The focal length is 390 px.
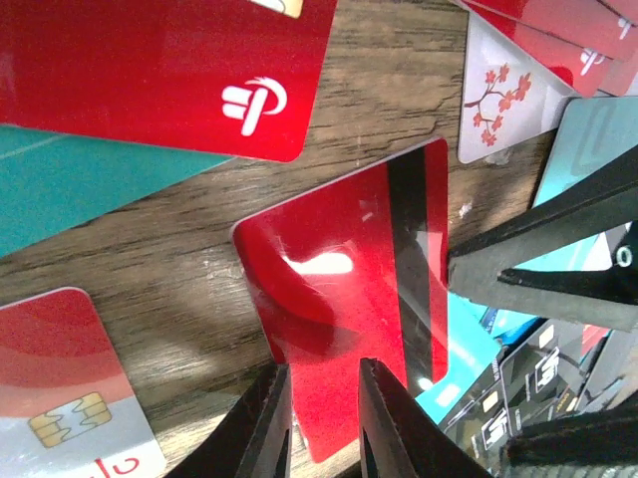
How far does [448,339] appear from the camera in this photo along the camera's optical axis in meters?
0.13

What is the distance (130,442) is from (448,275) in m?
0.09

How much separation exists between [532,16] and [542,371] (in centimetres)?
16.7

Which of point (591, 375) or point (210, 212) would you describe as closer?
point (210, 212)

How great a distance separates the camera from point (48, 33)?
45 mm

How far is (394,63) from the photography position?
0.240 ft

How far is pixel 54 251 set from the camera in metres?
0.06

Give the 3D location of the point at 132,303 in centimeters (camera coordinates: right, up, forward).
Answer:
(-3.3, -1.0, 6.7)

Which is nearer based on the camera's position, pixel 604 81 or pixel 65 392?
pixel 65 392

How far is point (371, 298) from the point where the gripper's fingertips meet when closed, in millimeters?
24

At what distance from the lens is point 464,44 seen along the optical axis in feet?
0.26

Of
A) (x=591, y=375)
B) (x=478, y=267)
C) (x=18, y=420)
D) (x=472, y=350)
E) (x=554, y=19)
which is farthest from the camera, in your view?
(x=591, y=375)

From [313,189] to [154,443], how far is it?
2.53 inches

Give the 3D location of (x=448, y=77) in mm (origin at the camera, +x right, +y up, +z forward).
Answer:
(26, 35, 81)

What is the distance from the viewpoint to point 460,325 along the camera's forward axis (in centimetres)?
12.7

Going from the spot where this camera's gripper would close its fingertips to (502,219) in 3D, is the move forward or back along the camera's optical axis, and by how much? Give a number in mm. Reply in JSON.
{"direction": "forward", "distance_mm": 22}

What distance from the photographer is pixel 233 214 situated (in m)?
0.07

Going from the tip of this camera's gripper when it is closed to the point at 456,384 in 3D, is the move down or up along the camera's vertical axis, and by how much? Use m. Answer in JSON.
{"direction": "down", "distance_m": 0.019}

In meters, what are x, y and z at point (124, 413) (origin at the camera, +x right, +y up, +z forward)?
(-0.039, -0.034, 0.076)

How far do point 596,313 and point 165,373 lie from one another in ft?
0.39

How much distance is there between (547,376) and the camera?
196 millimetres

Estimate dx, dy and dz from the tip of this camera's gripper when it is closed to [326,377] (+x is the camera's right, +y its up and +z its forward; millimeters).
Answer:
(0, -1, 9)

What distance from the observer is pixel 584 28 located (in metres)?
0.09

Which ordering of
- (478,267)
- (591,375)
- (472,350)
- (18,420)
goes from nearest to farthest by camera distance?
(18,420) < (478,267) < (472,350) < (591,375)

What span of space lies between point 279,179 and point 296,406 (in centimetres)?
6.3

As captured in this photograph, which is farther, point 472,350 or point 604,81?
point 472,350

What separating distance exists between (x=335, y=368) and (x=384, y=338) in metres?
0.02
